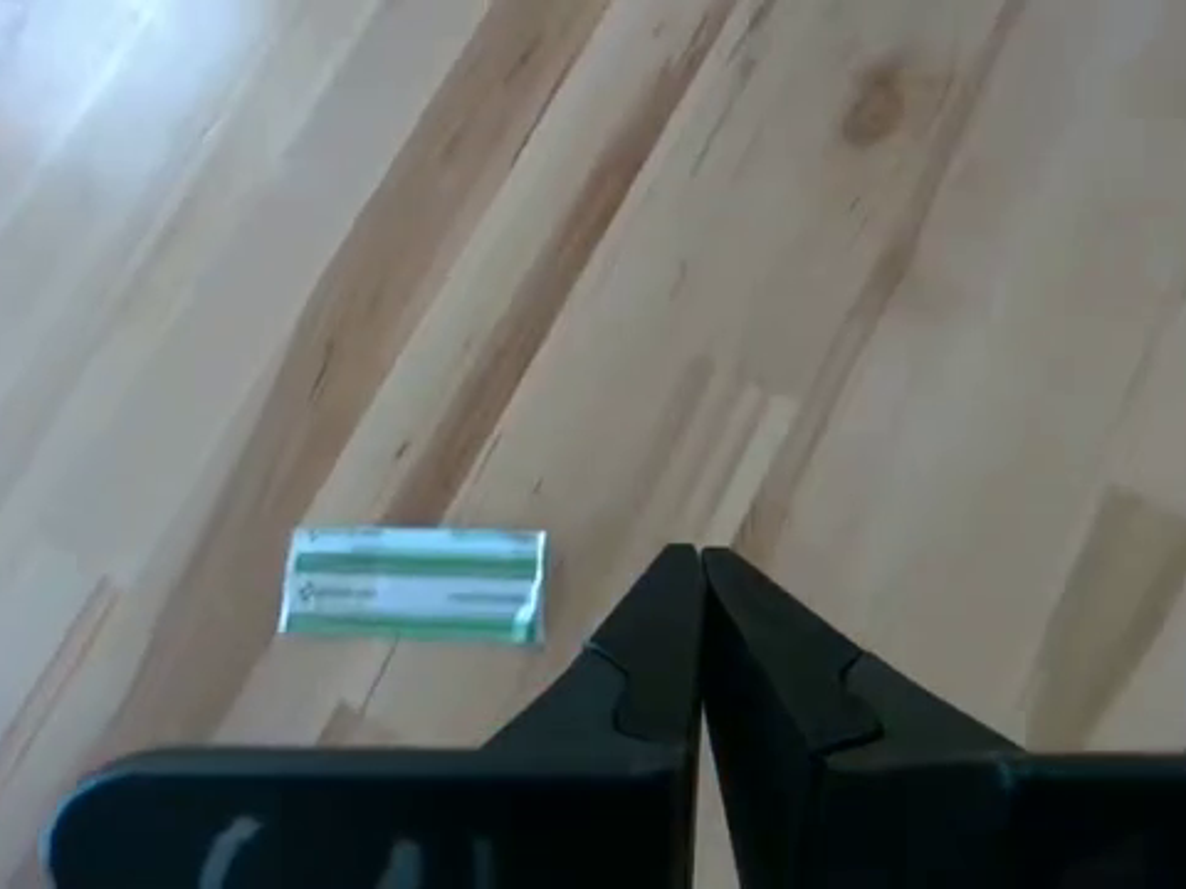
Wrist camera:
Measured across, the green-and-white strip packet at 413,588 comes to 1.4 inches.
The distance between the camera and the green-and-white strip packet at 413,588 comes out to 10.3 inches.
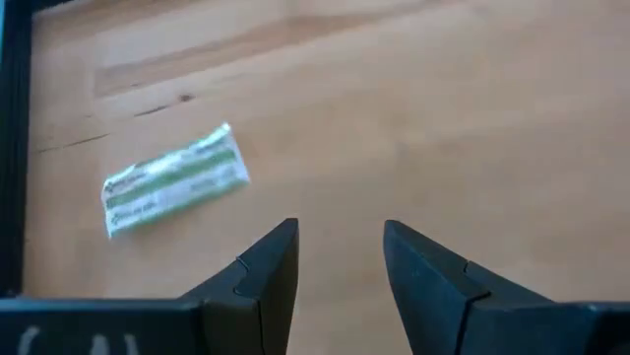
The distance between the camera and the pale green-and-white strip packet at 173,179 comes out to 7.8 inches.
